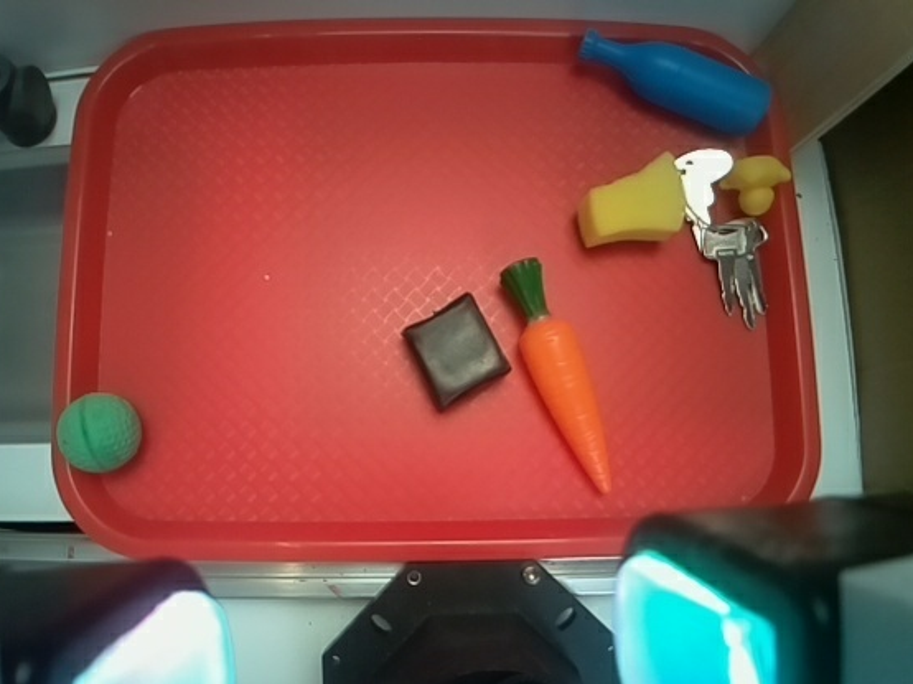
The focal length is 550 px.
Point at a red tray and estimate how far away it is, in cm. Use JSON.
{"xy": [256, 149], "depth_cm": 30.9}
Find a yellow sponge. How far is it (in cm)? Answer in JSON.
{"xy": [636, 208], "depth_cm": 28.5}
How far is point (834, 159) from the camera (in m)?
0.311
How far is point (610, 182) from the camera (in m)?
0.310
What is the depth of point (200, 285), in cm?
30.1
